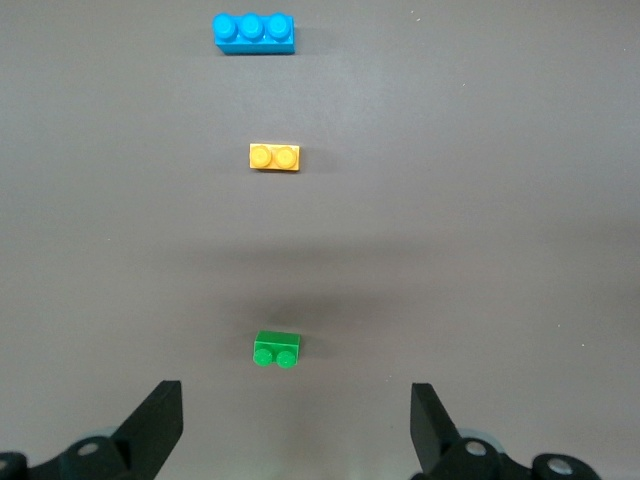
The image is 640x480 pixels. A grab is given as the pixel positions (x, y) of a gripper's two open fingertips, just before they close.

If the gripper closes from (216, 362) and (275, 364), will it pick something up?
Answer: No

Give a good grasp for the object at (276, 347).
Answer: [[272, 367], [284, 326]]

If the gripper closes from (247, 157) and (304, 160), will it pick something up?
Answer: Yes

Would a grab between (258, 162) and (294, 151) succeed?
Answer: No

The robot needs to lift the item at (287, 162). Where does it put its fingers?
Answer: [[276, 137], [276, 176]]

